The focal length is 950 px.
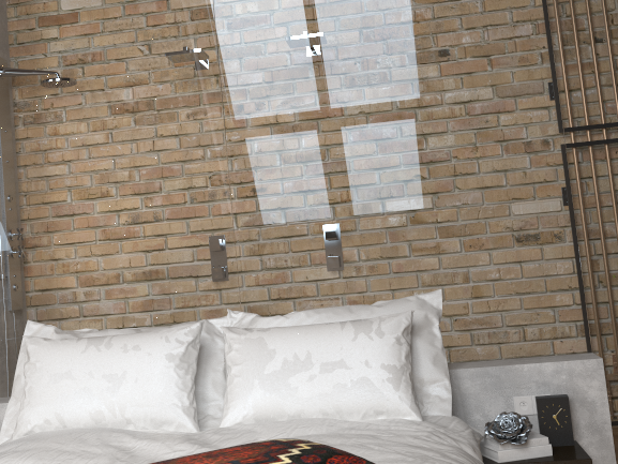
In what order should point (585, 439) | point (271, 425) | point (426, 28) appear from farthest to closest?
point (426, 28) > point (585, 439) > point (271, 425)

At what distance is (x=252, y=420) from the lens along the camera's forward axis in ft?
11.2

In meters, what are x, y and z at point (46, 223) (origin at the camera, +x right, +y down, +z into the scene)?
(-1.17, -0.04, 4.18)

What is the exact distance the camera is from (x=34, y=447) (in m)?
3.24

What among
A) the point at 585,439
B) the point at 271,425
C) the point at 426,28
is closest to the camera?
the point at 271,425

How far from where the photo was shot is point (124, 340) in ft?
11.8

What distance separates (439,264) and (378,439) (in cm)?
121

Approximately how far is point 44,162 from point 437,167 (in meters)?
1.73

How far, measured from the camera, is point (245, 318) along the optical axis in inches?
151

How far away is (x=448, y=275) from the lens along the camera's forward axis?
13.1ft

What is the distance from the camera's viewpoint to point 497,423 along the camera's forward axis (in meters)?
3.51

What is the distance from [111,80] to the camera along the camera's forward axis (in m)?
4.16

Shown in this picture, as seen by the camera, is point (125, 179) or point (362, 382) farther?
point (125, 179)

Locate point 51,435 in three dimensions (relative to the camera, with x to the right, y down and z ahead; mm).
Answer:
(-906, 715, 3364)

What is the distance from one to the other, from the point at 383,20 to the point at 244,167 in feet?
2.85

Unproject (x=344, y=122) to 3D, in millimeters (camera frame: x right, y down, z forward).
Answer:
(150, -466, 4040)

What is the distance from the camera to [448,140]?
13.1 feet

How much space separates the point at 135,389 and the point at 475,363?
1360mm

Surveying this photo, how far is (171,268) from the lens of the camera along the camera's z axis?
4110 mm

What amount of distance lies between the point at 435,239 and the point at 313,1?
45.1 inches

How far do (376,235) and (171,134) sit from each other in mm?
991

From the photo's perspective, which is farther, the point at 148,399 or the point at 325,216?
the point at 325,216

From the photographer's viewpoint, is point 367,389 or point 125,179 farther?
point 125,179
